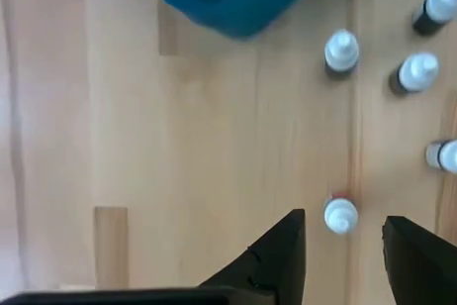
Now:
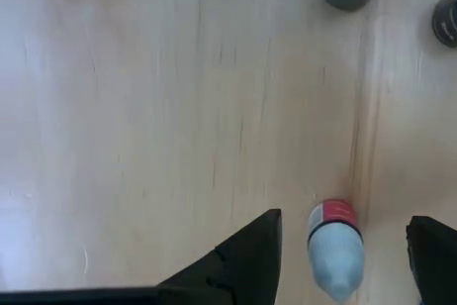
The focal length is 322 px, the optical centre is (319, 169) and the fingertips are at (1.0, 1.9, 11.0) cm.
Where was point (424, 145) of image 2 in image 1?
[392, 154]
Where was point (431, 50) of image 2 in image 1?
[390, 100]
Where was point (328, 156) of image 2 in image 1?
[334, 164]
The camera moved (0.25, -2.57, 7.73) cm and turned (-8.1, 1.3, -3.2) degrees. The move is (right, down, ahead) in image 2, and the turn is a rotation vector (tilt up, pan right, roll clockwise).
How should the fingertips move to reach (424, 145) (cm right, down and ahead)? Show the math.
In image 1: (392, 154)
Lens distortion: small
With the camera's turn undone = (392, 154) rotated by (8.1, -1.3, 3.2) degrees = (387, 112)
Disparity in x = 387 - 424 = -37 px
Pixels from centre = 387 - 319 = 68 px
Depth = (focal length * move right - pixels from centre * move ahead) / disparity = (322 * 0.25 - 68 * 7.73) / (-37) = (80.5 - 525.64) / (-37) = -445.14 / (-37) = 12.0 cm
Right of the camera = (x - centre x) * depth / focal length = (424 - 319) * 12.0 / 322 = 3.9 cm
Down from the camera = (y - centre y) * depth / focal length = (145 - 169) * 12.0 / 322 = -0.9 cm
From the fingertips = (right, down, depth) - fingertips = (3.9, -0.9, 12.0) - (1.0, 1.9, 11.0) = (2.9, -2.8, 1.0) cm
Would the fingertips close on that exact spot? no
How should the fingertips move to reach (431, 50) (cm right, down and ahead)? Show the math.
In image 1: (390, 100)
Lens distortion: small
With the camera's turn undone = (390, 100) rotated by (8.1, -1.3, 3.2) degrees = (390, 55)
Disparity in x = 390 - 431 = -41 px
Pixels from centre = 390 - 319 = 71 px
Depth = (focal length * move right - pixels from centre * move ahead) / disparity = (322 * 0.25 - 71 * 7.73) / (-41) = (80.5 - 548.83) / (-41) = -468.33 / (-41) = 11.4 cm
Right of the camera = (x - centre x) * depth / focal length = (431 - 319) * 11.4 / 322 = 4.0 cm
Down from the camera = (y - centre y) * depth / focal length = (50 - 169) * 11.4 / 322 = -4.2 cm
From the fingertips = (right, down, depth) - fingertips = (4.0, -4.2, 11.4) - (1.0, 1.9, 11.0) = (3.0, -6.1, 0.4) cm
Would the fingertips close on that exact spot? no
